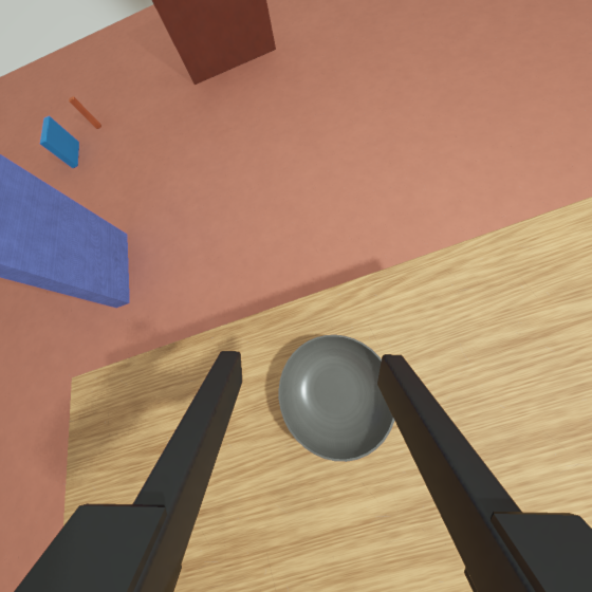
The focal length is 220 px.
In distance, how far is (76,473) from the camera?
0.413m

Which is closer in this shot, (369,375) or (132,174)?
(369,375)

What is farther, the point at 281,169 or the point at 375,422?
the point at 281,169

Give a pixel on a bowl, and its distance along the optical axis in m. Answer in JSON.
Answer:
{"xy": [334, 399], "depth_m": 0.370}

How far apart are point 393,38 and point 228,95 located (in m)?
1.345

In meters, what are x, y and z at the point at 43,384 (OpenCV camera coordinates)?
(-1.495, 0.523, 1.305)

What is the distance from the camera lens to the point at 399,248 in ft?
3.839

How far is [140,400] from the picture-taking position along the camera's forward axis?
434mm

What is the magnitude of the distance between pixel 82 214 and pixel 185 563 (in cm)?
165.2

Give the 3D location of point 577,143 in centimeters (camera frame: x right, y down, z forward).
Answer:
(149.9, -81.3, 117.2)

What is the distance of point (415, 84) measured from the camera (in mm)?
1500

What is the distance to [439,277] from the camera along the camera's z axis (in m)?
0.404

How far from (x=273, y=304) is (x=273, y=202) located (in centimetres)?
68.2

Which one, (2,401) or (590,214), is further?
(2,401)

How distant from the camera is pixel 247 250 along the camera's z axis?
133.6cm

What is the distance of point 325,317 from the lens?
16.48 inches

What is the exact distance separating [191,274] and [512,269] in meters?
1.409

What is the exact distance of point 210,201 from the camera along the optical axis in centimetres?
150.8
